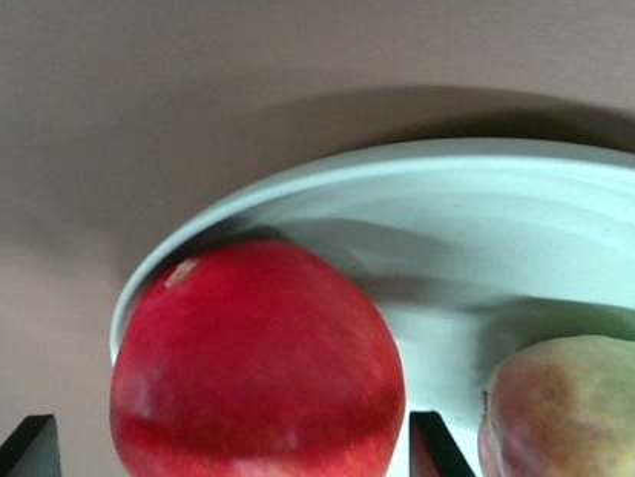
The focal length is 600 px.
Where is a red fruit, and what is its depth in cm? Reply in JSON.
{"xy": [258, 408], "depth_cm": 13.1}
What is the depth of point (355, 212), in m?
0.156
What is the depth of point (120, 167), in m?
0.175
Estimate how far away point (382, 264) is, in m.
0.169
